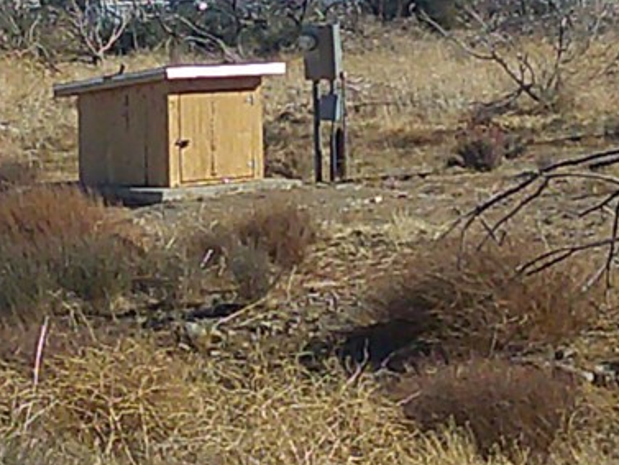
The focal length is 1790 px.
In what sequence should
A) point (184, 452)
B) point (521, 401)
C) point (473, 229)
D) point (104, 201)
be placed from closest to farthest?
point (184, 452) < point (521, 401) < point (473, 229) < point (104, 201)

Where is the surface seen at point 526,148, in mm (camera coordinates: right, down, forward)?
(2909, -1126, 24186)

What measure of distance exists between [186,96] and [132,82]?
769 millimetres

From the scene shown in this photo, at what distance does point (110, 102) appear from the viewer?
20921mm

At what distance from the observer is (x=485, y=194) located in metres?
19.3

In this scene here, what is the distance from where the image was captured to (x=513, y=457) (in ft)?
33.9

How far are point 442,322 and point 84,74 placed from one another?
76.3ft

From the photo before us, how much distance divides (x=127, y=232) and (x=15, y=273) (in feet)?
5.97

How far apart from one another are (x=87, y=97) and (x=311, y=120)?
24.4 feet

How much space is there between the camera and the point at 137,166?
20.4m

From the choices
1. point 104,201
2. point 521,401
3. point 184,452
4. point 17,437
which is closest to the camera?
point 17,437

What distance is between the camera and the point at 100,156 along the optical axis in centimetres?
2122

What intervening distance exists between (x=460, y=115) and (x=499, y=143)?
5.48 m

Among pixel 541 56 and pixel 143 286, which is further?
pixel 541 56

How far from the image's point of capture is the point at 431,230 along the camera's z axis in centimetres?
1700

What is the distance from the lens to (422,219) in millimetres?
17870

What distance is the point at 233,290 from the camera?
1529 centimetres

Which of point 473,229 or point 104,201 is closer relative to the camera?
point 473,229

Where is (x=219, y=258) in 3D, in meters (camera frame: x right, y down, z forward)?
(-0.79, 0.23, 15.66)

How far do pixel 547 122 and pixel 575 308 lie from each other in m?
14.4

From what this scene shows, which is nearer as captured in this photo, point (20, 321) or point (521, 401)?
point (521, 401)

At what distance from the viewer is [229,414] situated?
10034 mm

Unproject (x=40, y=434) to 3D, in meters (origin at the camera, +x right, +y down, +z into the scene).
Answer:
(-1.25, 0.93, 8.31)
